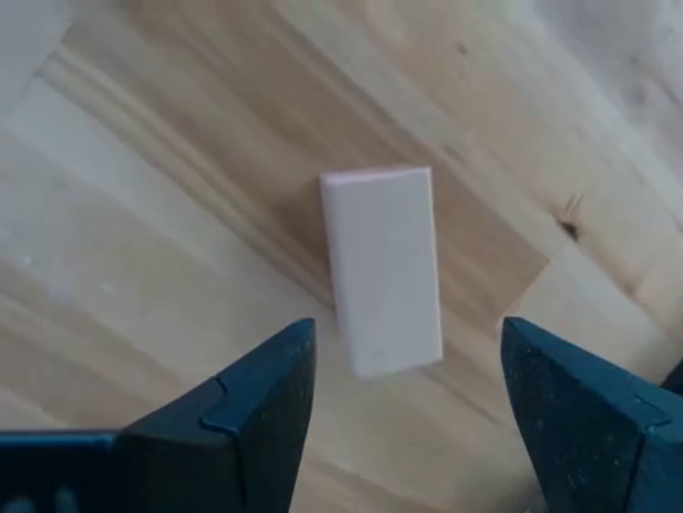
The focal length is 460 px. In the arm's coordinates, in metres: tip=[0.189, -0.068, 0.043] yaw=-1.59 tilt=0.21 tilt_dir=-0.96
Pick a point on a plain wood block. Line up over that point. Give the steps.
Plain wood block: pixel (379, 255)
Spot straight below the gripper: (384, 290)
Error right in the image ≈ -0.002 m
Error up in the image ≈ 0.012 m
Image right, in the arm's axes = (cos(yaw), sin(yaw)) = (cos(-1.59), sin(-1.59)) = (-0.019, -1.000)
Image up, in the arm's axes = (-sin(yaw), cos(yaw)) = (1.000, -0.019)
Move = error right * image right + error up * image up = -0.002 * (-0.019, -1.000) + 0.012 * (1.000, -0.019) = (0.012, 0.002) m
New position = tip + move = (0.189, -0.068) + (0.012, 0.002) = (0.201, -0.066) m
Length of the move = sqrt(0.012^2 + 0.002^2) = 0.012 m
Lined up before moving (within 0.02 m)? 0.012 < 0.02, so yes
